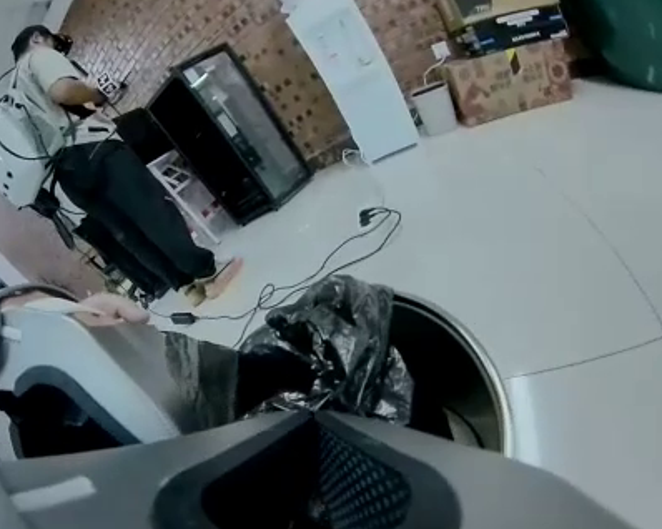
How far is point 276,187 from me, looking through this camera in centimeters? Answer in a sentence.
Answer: It's roughly 164.3 cm from the lens.
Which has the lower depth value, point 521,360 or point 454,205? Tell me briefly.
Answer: Going with point 521,360.
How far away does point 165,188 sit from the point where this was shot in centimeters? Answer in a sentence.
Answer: I'd say 154.1 cm.
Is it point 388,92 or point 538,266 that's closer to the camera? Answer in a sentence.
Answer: Point 538,266 is closer.
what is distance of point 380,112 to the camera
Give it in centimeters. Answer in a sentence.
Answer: It's 118.0 cm away.
